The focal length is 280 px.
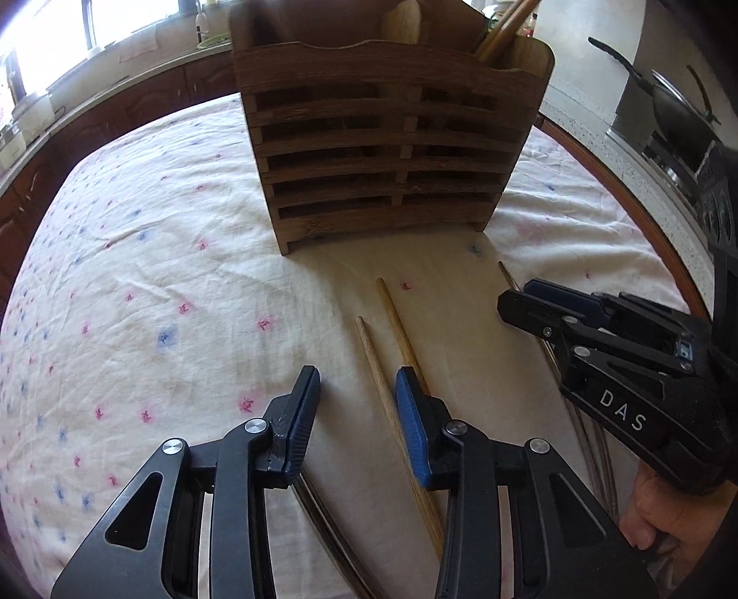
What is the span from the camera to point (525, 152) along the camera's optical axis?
0.861 ft

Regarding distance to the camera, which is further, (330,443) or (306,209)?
(306,209)

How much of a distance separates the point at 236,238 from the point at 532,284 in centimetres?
18.3

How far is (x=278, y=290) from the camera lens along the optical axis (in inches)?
5.83

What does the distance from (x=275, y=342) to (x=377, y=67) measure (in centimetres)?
13.0

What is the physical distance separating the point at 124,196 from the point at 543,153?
48.7 cm

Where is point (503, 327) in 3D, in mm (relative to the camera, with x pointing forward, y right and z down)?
(142, 82, 14)

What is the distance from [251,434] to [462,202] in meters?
0.159

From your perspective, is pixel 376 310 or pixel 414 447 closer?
pixel 414 447

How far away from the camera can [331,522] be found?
9.1 cm

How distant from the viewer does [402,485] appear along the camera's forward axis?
0.330 ft

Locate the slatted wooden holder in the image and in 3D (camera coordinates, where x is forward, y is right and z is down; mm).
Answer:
(383, 152), at (119, 13, -70)

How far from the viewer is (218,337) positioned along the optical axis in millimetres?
132

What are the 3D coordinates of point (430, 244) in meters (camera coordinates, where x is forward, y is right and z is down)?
(0.170, 0.046, -0.036)

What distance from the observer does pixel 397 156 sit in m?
0.122

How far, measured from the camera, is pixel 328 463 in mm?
105

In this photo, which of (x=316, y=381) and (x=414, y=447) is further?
(x=316, y=381)

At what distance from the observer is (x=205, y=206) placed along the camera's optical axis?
184 mm

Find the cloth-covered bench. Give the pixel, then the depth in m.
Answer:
(138, 258), 0.157 m
